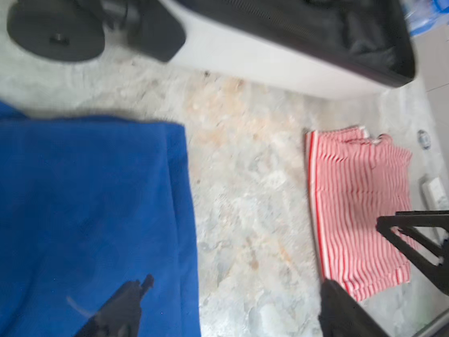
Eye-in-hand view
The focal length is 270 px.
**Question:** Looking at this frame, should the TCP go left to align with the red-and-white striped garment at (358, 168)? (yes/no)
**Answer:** No.

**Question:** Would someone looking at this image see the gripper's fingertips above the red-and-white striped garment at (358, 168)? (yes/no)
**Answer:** No.

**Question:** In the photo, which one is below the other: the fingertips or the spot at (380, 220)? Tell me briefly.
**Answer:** In the photo, the fingertips are below the spot at (380, 220).

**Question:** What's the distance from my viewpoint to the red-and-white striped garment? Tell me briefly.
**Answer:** About 399 mm from the camera.

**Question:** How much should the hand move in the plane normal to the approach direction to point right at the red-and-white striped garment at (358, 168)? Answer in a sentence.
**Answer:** Shift 190 mm right and 130 mm down.

